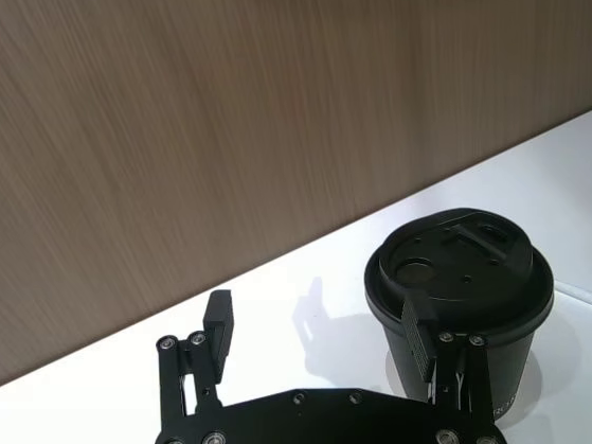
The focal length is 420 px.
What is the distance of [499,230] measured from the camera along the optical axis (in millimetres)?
206

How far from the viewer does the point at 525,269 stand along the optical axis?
0.591 feet

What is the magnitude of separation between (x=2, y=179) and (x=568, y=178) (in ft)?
1.69

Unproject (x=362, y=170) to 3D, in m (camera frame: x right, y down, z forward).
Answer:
(0.070, -0.054, 0.434)

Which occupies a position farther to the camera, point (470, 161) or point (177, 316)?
point (470, 161)

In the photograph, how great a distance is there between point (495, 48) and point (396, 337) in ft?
1.29

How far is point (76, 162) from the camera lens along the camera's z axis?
1.035 feet

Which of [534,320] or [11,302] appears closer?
[534,320]

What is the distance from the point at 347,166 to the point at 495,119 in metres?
0.21

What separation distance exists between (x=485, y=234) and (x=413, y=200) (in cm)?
25.3

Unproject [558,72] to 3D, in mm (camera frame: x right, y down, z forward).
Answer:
(327, -186, 506)

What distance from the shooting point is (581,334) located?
10.65 inches

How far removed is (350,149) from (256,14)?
0.507 feet

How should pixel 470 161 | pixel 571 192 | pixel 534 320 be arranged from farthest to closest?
pixel 470 161 → pixel 571 192 → pixel 534 320

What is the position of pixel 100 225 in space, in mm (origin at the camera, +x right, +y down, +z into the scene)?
(-160, 3, 341)

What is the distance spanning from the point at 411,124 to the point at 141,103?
0.883 ft

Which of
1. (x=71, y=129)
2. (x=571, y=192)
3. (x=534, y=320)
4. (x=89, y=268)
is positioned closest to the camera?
(x=534, y=320)

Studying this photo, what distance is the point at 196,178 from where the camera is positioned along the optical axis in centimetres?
36.1

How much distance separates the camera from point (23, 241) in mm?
321

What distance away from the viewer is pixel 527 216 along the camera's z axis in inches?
15.34

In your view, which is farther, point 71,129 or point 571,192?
point 571,192

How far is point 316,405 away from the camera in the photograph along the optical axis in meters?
0.12

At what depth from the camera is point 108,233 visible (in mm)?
347
